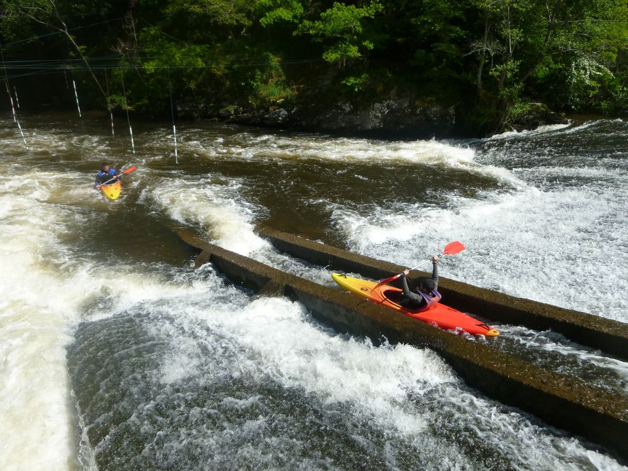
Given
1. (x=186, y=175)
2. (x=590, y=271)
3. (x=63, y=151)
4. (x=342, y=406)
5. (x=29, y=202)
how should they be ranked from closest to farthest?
(x=342, y=406), (x=590, y=271), (x=29, y=202), (x=186, y=175), (x=63, y=151)

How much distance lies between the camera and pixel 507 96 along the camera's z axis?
45.8ft

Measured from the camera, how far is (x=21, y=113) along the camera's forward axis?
21.6 m

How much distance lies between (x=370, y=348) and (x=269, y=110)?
15.0m

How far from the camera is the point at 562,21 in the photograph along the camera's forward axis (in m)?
12.7

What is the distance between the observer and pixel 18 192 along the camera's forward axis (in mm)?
10375

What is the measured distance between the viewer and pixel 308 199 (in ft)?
33.4

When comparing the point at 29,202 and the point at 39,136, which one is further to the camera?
the point at 39,136

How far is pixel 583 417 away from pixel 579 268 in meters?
3.57

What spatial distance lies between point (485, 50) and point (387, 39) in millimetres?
4384

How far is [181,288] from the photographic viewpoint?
6555 mm

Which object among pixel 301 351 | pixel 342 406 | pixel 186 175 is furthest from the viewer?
pixel 186 175

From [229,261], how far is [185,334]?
5.62ft

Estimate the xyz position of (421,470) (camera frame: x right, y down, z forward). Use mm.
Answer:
(1009, 2209, 3621)

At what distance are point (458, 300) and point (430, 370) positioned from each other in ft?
5.00

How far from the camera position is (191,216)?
365 inches

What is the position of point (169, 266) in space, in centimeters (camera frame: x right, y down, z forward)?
(-269, 57, 719)

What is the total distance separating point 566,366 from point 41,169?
14424mm

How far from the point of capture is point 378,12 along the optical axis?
16.8 meters

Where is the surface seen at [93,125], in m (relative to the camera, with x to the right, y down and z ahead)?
(-10.66, -5.29, 18.61)

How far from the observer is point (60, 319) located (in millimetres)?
5758

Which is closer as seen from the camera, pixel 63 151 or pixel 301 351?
pixel 301 351

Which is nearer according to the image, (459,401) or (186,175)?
(459,401)
